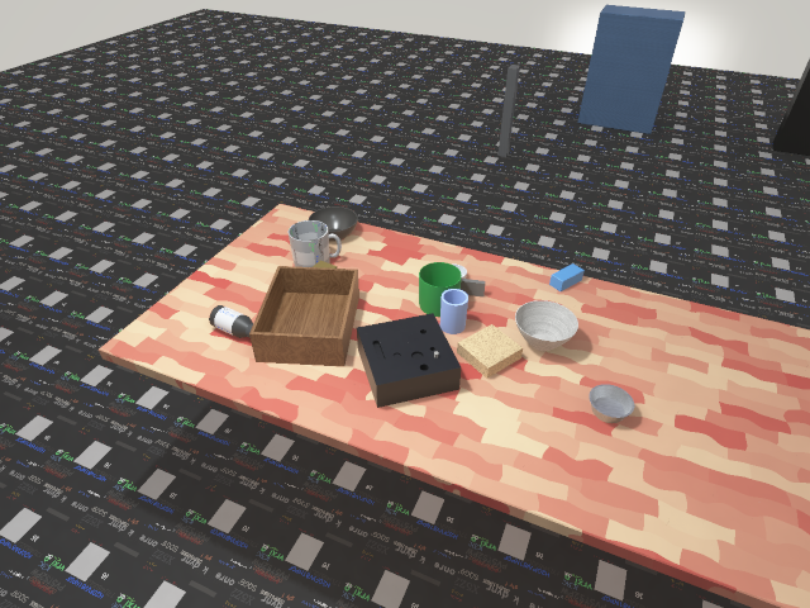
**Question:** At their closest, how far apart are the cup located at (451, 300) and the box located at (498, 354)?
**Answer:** 4 centimeters

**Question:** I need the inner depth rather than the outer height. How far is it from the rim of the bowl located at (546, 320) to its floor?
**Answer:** 6 centimeters

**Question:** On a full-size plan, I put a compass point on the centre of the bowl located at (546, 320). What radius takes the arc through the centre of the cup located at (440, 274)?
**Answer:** 25 centimeters

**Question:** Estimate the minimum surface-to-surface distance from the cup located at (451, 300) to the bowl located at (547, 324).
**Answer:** 10 centimeters

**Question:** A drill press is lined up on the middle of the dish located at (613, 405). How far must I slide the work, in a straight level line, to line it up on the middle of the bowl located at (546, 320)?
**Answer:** 20 centimeters

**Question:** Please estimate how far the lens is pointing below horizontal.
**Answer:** 39°

